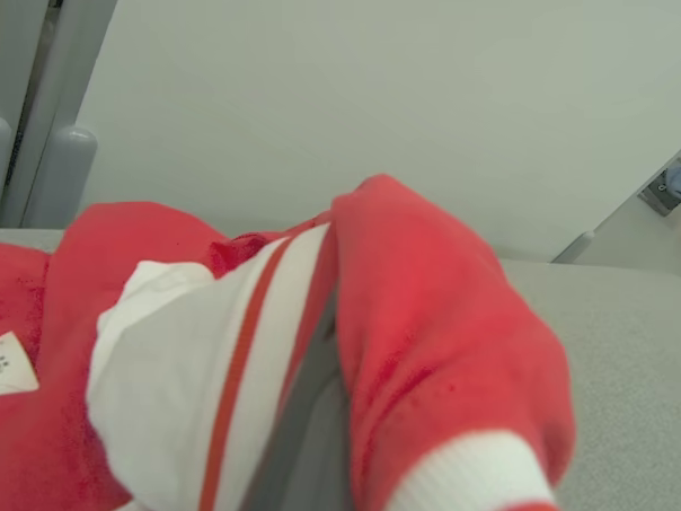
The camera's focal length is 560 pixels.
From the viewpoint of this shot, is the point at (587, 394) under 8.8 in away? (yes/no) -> no
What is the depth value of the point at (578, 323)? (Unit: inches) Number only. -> 19.2
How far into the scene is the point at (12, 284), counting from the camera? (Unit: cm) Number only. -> 18.4
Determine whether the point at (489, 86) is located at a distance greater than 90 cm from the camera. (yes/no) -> no
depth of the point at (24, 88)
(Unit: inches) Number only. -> 18.5
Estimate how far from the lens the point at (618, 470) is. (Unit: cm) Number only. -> 36.0
